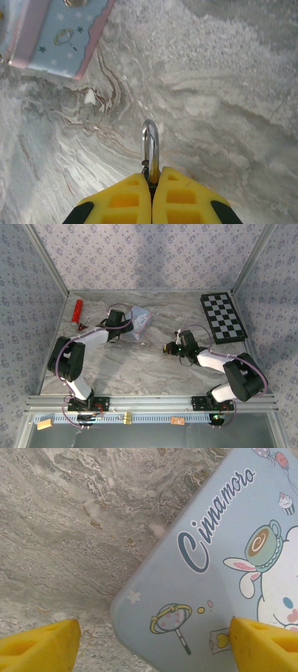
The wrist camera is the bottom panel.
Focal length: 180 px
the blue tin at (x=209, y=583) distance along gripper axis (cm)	1.4
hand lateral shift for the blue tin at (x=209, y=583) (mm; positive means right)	30
